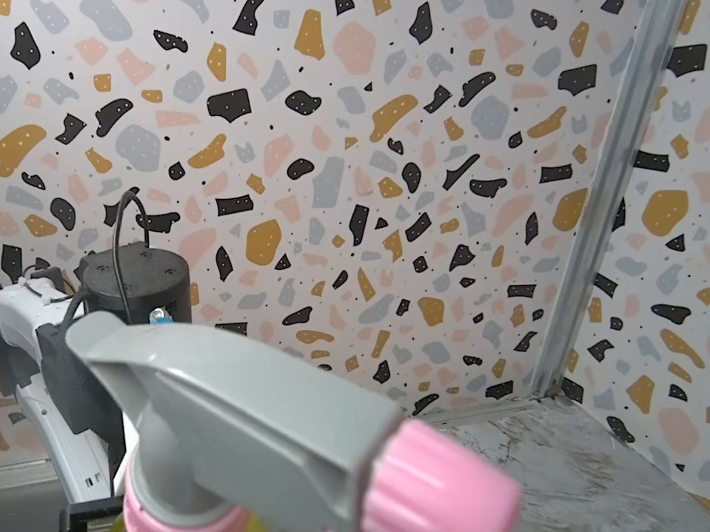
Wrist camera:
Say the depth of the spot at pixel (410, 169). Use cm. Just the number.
79.1
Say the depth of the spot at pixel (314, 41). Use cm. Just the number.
66.5
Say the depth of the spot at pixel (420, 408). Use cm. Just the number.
97.5
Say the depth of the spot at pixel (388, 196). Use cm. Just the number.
78.9
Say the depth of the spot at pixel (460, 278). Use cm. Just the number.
90.0
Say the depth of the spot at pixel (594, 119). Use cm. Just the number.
88.0
